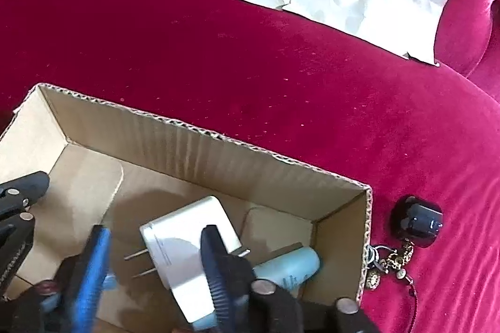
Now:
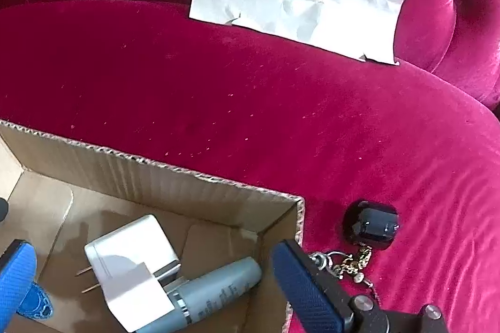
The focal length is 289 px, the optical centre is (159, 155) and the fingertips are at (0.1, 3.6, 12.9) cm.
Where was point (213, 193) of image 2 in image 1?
[285, 176]
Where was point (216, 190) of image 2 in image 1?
[290, 172]
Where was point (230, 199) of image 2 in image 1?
[301, 183]
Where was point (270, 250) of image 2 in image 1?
[335, 240]
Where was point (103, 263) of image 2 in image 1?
[161, 246]
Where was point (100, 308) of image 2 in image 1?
[150, 296]
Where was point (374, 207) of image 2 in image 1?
[421, 204]
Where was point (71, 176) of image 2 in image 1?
[124, 151]
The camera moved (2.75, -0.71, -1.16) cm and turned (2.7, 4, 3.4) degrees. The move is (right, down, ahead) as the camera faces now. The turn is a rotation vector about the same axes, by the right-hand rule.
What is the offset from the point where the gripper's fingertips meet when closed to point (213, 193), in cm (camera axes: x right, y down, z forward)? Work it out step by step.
Same point in image 1: (285, 176)
Lens distortion: too large to triangulate
Estimated depth ≈ 16.2 cm
Right of the camera = (x - centre x) × depth / focal length = (213 - 159) × 16.2 / 289 = 3.0 cm
Down from the camera = (y - centre y) × depth / focal length = (193 - 155) × 16.2 / 289 = 2.1 cm
Offset = (right, down, depth) - fingertips = (3.0, 2.1, 16.2) - (0.1, 3.6, 12.9) = (2.9, -1.5, 3.3) cm
Between the fingers? no
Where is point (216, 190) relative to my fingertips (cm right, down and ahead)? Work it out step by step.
Same point in image 1: (290, 172)
Lens distortion: too large to triangulate
Estimated depth ≈ 15.7 cm
Right of the camera = (x - centre x) × depth / focal length = (216 - 159) × 15.7 / 289 = 3.1 cm
Down from the camera = (y - centre y) × depth / focal length = (190 - 155) × 15.7 / 289 = 1.9 cm
Offset = (right, down, depth) - fingertips = (3.1, 1.9, 15.7) - (0.1, 3.6, 12.9) = (3.0, -1.7, 2.8) cm
Between the fingers? no
